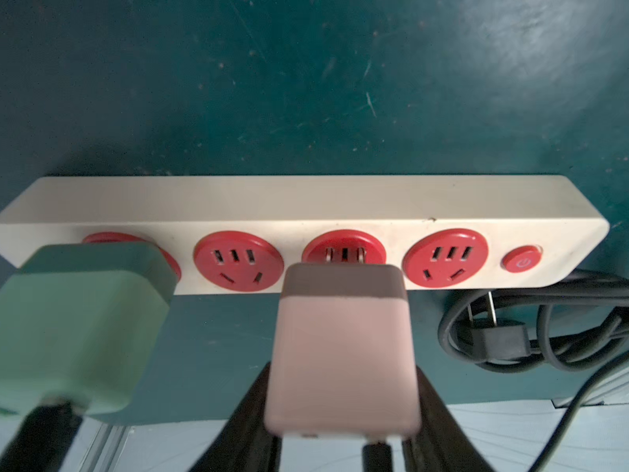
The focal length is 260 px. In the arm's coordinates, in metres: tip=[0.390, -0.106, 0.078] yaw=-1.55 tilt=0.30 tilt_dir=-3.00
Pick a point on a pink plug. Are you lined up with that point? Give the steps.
Pink plug: at (341, 355)
Where the gripper would land: (338, 236)
Gap right in the picture ≈ -0.001 m
Gap up in the picture ≈ 0.029 m, after correcting for the viewing angle (in raw pixels, the point is below the landing spot)
Picture right, in the arm's axes = (cos(yaw), sin(yaw)) = (cos(-1.55), sin(-1.55)) = (0.021, -1.000)
Picture up, in the arm's axes = (-sin(yaw), cos(yaw)) = (1.000, 0.021)
Move = gap right · picture right + gap up · picture up = -0.001 · (0.021, -1.000) + 0.029 · (1.000, 0.021) = (0.029, 0.002) m
New position = tip + move = (0.390, -0.106) + (0.029, 0.002) = (0.419, -0.104) m
Length of the move = √(0.029² + 0.002²) = 0.029 m
Lined up (within 0.02 m)? 0.029 ≥ 0.02, so no
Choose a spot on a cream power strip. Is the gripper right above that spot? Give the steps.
Cream power strip: at (296, 203)
Where the gripper would land: (338, 236)
Gap right in the picture ≈ -0.017 m
Gap up in the picture ≈ 0.036 m
Picture right, in the arm's axes = (cos(yaw), sin(yaw)) = (cos(-1.55), sin(-1.55)) = (0.021, -1.000)
Picture up, in the arm's axes = (-sin(yaw), cos(yaw)) = (1.000, 0.021)
Move = gap right · picture right + gap up · picture up = -0.017 · (0.021, -1.000) + 0.036 · (1.000, 0.021) = (0.036, 0.018) m
New position = tip + move = (0.390, -0.106) + (0.036, 0.018) = (0.426, -0.088) m
Length of the move = √(0.036² + 0.018²) = 0.040 m
Lined up (within 0.02 m)? 0.040 ≥ 0.02, so no
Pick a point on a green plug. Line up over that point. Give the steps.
Green plug: at (64, 327)
Where the gripper would land: (338, 236)
Gap right in the picture ≈ -0.077 m
Gap up in the picture ≈ 0.034 m, after correcting for the viewing angle (in raw pixels, the point is below the landing spot)
Picture right, in the arm's axes = (cos(yaw), sin(yaw)) = (cos(-1.55), sin(-1.55)) = (0.021, -1.000)
Picture up, in the arm's axes = (-sin(yaw), cos(yaw)) = (1.000, 0.021)
Move = gap right · picture right + gap up · picture up = -0.077 · (0.021, -1.000) + 0.034 · (1.000, 0.021) = (0.032, 0.078) m
New position = tip + move = (0.390, -0.106) + (0.032, 0.078) = (0.422, -0.028) m
Length of the move = √(0.032² + 0.078²) = 0.084 m
Lined up to begin with (within 0.02 m)? 0.084 ≥ 0.02, so no
